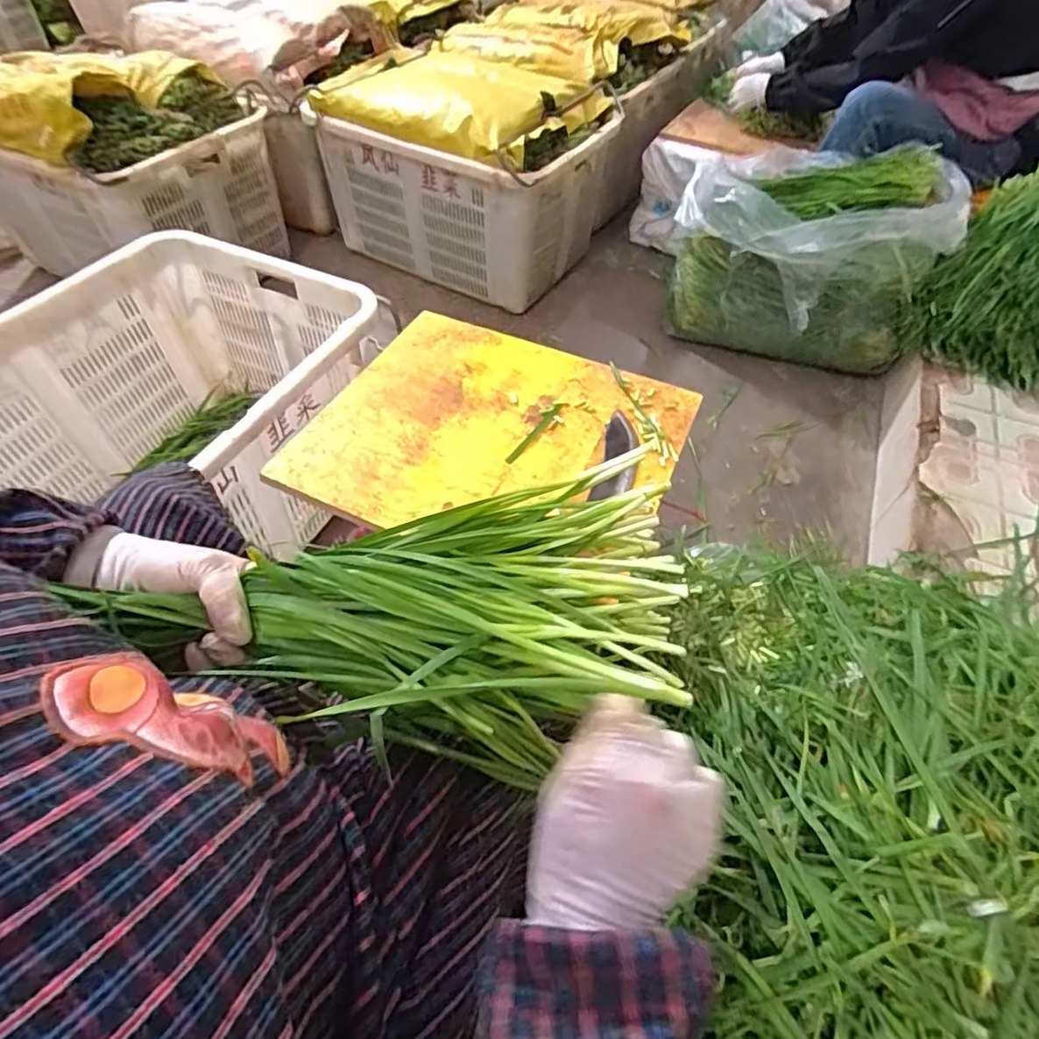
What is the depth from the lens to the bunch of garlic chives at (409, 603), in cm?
37.6
